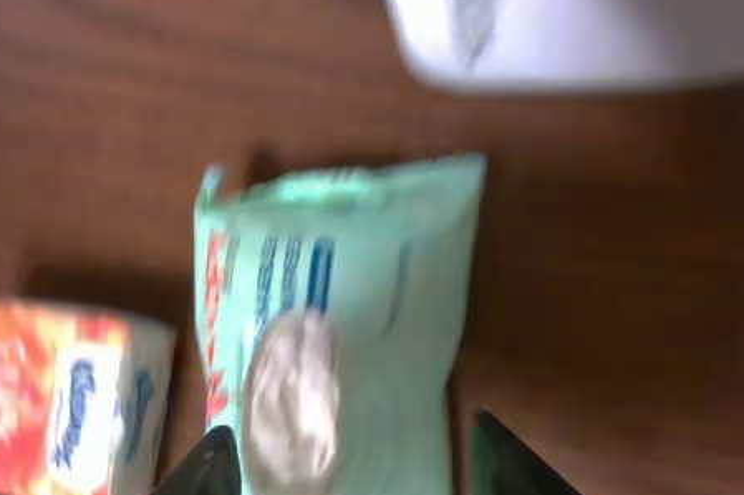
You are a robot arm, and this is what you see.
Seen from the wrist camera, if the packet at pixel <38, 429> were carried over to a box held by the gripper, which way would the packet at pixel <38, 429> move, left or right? right
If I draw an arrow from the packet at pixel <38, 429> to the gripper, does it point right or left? right
